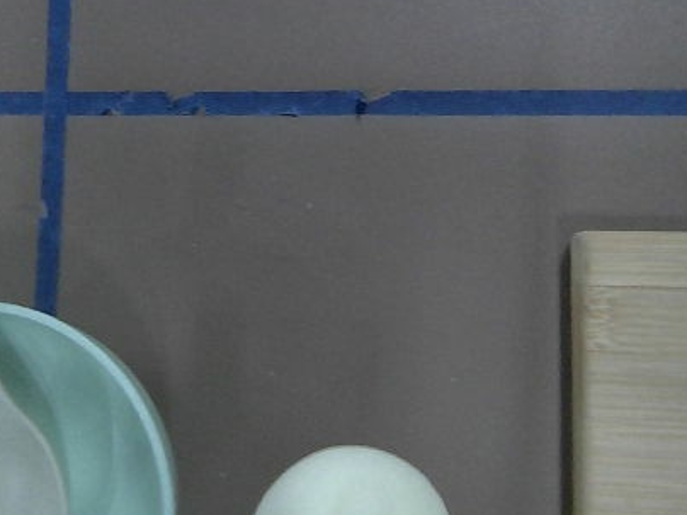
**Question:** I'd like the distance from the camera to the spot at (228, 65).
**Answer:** About 31.0 centimeters.

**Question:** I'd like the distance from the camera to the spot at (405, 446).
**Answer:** About 30.3 centimeters.

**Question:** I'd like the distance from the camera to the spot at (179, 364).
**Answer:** About 31.0 centimeters.

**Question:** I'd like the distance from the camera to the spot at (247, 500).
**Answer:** About 30.7 centimeters.

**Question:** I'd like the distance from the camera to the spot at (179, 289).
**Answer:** About 31.1 centimeters.

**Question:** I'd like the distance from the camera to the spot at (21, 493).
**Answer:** About 30.7 centimeters.

